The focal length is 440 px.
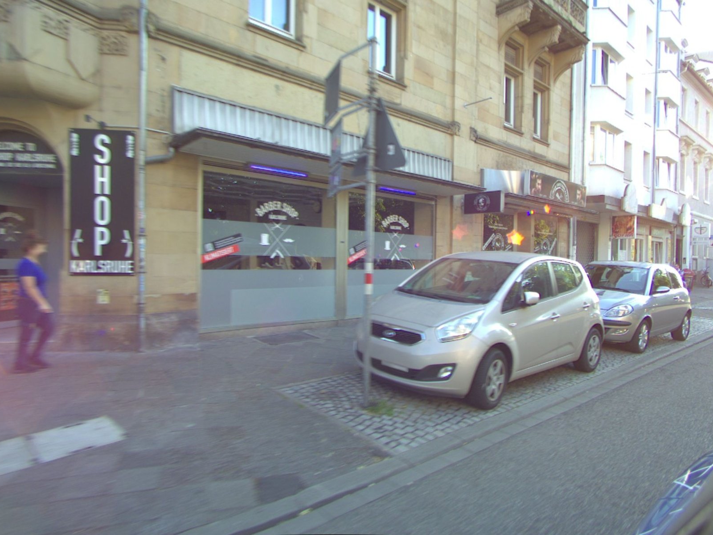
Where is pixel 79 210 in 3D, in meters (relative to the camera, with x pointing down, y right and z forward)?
(-0.78, -3.90, 6.03)

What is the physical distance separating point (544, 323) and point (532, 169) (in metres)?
7.62

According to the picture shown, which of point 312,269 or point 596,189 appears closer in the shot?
point 312,269

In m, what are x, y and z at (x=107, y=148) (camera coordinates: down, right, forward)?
(-1.62, -3.54, 6.07)

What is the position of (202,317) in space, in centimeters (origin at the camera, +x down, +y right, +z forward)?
(76, -243, 685)

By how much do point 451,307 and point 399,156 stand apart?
1.62 m

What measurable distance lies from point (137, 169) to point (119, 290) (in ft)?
5.53

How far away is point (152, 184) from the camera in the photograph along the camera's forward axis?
6.30 meters

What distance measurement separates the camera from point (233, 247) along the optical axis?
7254 millimetres

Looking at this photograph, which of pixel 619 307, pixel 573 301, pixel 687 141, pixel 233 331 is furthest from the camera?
pixel 687 141

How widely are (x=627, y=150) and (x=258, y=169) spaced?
60.6 ft

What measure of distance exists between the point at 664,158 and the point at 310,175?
21.2 meters

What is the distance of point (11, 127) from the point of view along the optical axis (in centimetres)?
599

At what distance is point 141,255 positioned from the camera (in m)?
6.11

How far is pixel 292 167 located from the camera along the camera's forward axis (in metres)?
7.85

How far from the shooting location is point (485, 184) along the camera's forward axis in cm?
1210

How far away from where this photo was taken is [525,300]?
201 inches

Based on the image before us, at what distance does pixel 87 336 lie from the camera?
6009 mm

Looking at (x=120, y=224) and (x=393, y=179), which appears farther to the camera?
(x=393, y=179)

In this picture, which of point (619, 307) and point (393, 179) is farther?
point (393, 179)

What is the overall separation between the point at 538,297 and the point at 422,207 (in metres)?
6.28

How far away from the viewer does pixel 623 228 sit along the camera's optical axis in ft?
59.9

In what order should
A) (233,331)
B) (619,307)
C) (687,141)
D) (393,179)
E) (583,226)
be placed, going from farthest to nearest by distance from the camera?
(687,141) > (583,226) > (393,179) > (619,307) > (233,331)
